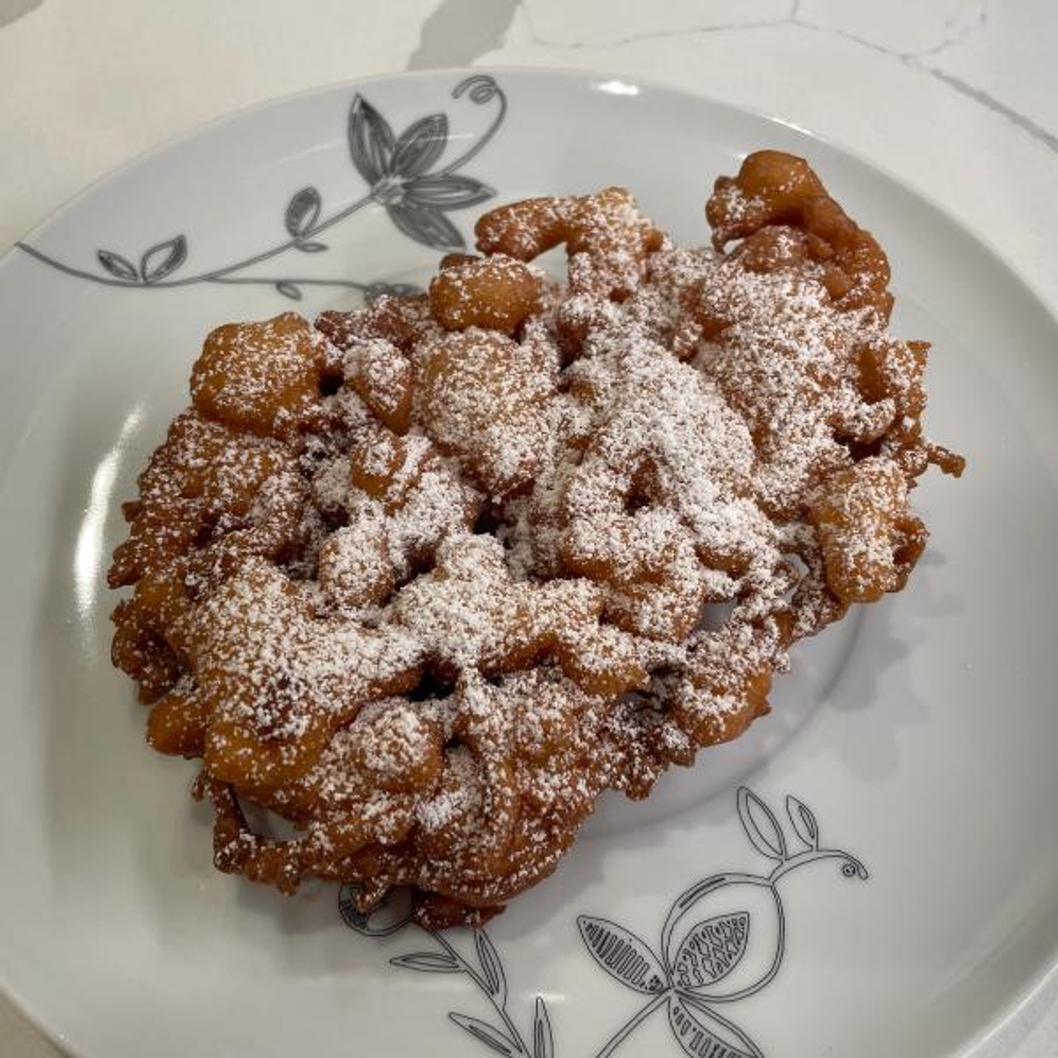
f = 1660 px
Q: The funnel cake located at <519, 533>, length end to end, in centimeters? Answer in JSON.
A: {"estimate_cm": 17.5}
